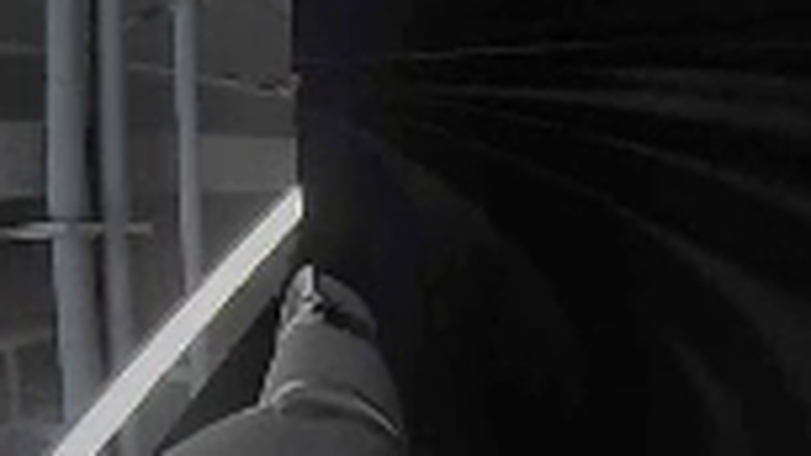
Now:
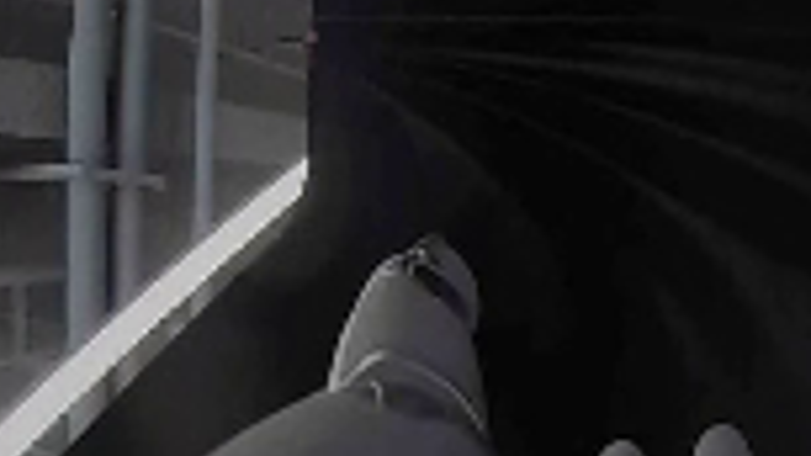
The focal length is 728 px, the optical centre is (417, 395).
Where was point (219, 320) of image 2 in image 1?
[221, 386]
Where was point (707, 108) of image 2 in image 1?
[717, 134]
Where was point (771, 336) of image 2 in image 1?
[800, 384]
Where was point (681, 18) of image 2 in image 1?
[683, 38]
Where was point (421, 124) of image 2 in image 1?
[417, 170]
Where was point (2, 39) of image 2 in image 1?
out of view
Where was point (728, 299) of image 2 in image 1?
[754, 347]
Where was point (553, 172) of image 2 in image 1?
[560, 216]
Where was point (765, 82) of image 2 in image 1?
[776, 101]
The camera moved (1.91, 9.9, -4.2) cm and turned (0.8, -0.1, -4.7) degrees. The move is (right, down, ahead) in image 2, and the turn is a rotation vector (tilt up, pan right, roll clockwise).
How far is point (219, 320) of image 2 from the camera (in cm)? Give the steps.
Match in image 1: (221, 386)
Lens distortion: too large to triangulate
Depth ≈ 116.5 cm
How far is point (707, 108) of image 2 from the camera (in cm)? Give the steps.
Match in image 1: (717, 134)
Lens distortion: too large to triangulate
Depth ≈ 106.2 cm
